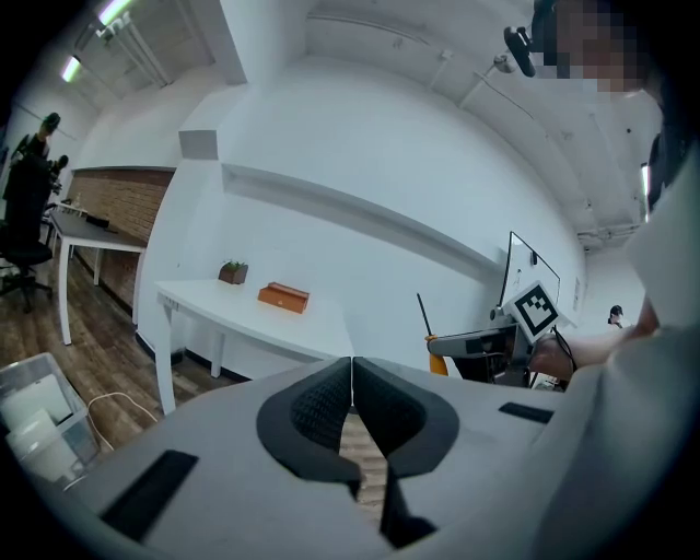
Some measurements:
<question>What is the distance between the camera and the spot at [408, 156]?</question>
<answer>Approx. 103.2 cm</answer>
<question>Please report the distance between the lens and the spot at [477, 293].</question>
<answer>Approx. 132.7 cm</answer>
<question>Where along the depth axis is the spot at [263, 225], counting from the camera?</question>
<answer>Approx. 107.0 cm</answer>
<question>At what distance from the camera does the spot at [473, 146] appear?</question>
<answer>Approx. 112.5 cm</answer>
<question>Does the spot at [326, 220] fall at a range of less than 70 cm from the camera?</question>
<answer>No</answer>
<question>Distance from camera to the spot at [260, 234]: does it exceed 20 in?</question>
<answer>Yes</answer>
